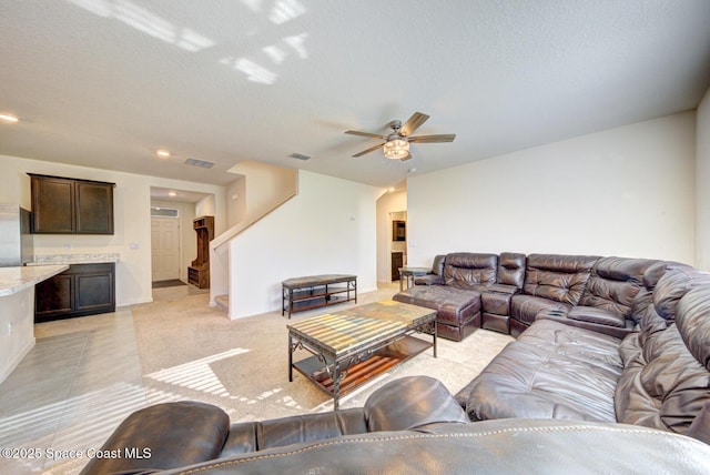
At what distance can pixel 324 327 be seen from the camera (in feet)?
7.14

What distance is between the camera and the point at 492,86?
7.30ft

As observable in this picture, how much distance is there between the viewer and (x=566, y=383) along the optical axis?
1371mm

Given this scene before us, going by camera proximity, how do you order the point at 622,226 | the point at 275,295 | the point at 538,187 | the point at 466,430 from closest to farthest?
the point at 466,430, the point at 622,226, the point at 538,187, the point at 275,295

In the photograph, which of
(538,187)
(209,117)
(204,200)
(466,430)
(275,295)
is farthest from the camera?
(204,200)

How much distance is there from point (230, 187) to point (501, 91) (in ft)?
19.0

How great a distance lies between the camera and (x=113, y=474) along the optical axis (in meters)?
0.57

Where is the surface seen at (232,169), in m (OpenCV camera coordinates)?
(-2.40, -1.33, 4.79)

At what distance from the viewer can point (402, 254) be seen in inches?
308

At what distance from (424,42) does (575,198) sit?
10.9 ft

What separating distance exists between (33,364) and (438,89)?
479 centimetres

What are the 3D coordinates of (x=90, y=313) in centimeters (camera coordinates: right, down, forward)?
(-444, 128, 412)

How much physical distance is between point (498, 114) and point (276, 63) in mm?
2395

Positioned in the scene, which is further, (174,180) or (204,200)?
(204,200)

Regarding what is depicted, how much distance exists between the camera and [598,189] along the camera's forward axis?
3348 mm

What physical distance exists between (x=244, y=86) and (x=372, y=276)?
4850 millimetres

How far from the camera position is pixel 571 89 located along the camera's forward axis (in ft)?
7.57

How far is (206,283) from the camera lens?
6.25 metres

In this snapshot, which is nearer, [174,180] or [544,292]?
[544,292]

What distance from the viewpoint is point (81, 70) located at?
1939mm

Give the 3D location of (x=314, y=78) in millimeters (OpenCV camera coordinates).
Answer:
(-345, -1355, 2086)

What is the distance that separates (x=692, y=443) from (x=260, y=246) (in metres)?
4.57

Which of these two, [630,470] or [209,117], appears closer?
[630,470]
